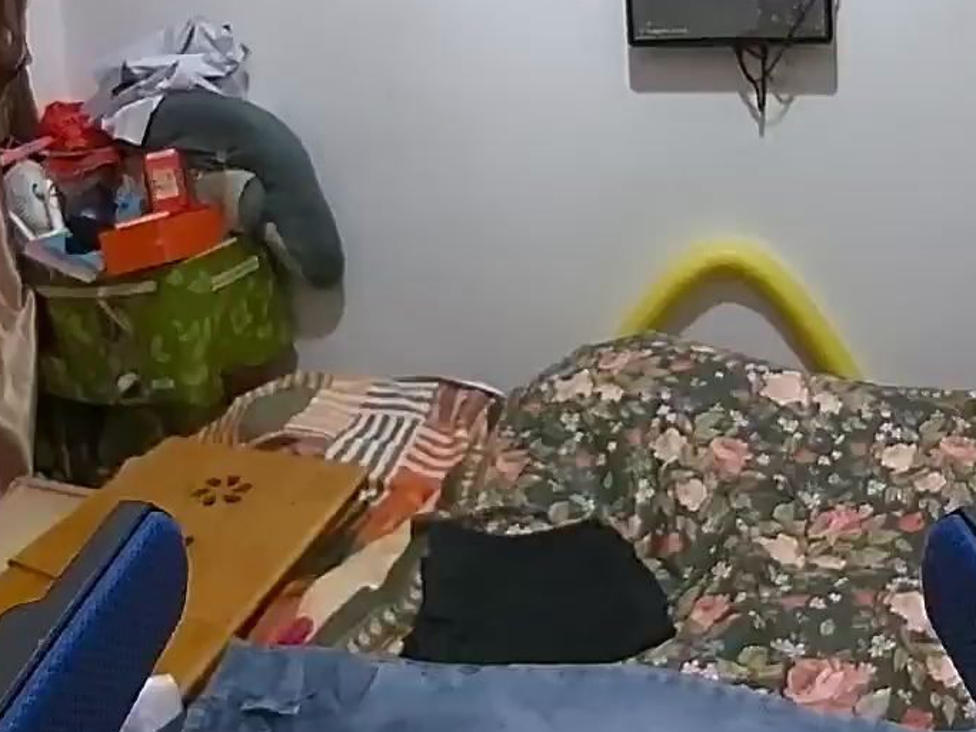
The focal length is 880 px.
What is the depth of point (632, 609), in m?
0.747
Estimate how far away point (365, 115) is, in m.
1.903
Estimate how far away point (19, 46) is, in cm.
186.9
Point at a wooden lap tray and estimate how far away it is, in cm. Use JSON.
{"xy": [246, 512], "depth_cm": 99.8}
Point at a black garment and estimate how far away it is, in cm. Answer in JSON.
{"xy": [556, 596], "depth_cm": 78.3}
